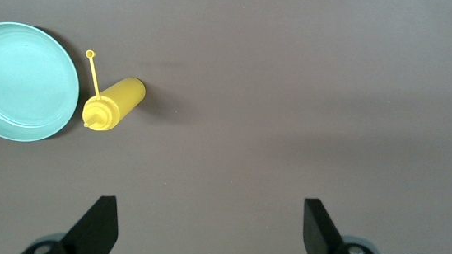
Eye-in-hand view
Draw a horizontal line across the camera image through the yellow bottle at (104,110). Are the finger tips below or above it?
below
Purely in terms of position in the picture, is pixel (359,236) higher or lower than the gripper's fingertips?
lower
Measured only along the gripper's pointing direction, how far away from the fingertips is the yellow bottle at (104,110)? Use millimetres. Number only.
241
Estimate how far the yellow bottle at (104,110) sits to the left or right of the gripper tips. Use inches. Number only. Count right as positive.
-5.9
